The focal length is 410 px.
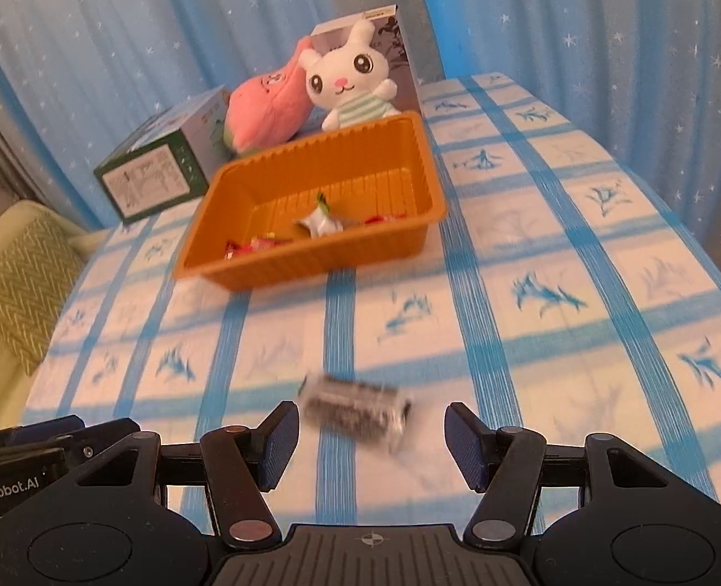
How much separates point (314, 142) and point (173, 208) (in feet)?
1.027

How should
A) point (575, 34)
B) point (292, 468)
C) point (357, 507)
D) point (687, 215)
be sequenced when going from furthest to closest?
point (687, 215) > point (575, 34) > point (292, 468) > point (357, 507)

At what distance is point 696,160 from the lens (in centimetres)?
70.9

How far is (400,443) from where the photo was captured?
272mm

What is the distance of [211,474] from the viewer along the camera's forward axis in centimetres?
7.2

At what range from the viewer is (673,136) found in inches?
27.39

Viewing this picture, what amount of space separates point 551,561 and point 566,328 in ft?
0.922

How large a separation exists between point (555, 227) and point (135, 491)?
40.2 centimetres

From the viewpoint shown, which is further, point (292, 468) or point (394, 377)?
point (394, 377)

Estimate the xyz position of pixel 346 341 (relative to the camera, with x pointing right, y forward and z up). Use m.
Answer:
(-0.012, 0.351, -0.041)

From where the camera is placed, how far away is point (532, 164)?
45.1 cm

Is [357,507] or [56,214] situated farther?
[56,214]

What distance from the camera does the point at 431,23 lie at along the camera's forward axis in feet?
2.254

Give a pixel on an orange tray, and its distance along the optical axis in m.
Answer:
(318, 261), 0.398 m

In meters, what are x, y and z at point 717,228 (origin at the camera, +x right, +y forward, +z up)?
(0.996, 0.831, 0.197)

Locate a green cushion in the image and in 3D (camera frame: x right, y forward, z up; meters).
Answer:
[24,283], at (-1.042, 0.972, 0.043)

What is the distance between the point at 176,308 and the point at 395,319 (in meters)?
0.267

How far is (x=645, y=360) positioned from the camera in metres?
0.250

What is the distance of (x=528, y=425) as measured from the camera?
25.0 cm
